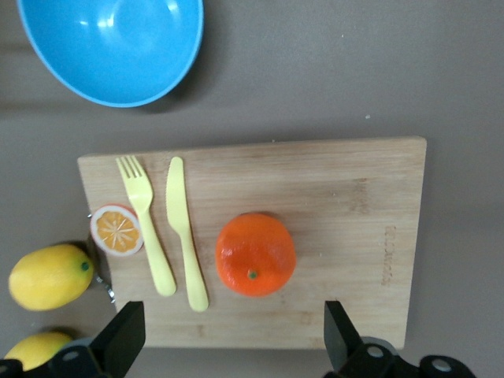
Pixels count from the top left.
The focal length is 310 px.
If a printed copy of the photo were rotated by 180 degrees twice, where would the wooden cutting board at (345, 196) be, right or left? Answer: right
Pushing the wooden cutting board at (345, 196) from its left side in the image, would it travel toward the middle or the edge of the photo? Answer: the edge
